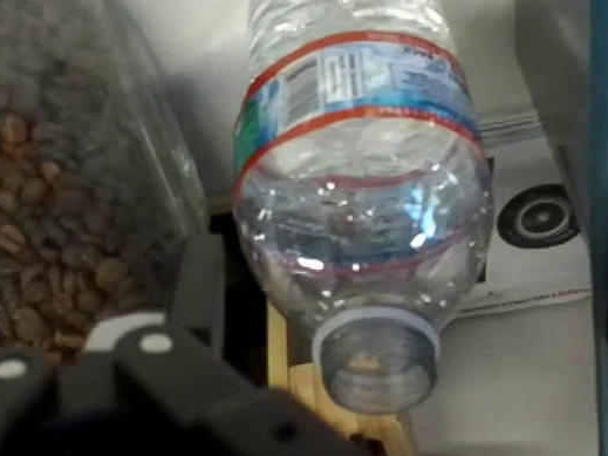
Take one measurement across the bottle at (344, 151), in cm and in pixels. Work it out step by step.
Physical size: about 6.8 cm
Edges: (232, 151), (485, 151)
Apparent size = 485 - 232 = 253 px
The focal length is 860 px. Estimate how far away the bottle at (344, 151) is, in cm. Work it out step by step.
Depth = focal length * physical size / apparent size = 860 * 6.8 / 253 = 23.1 cm
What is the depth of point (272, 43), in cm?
25.7
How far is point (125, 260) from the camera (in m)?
0.268
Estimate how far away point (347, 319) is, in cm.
19.0
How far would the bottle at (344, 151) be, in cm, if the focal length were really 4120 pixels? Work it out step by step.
Depth = focal length * physical size / apparent size = 4120 * 6.8 / 253 = 110.7 cm
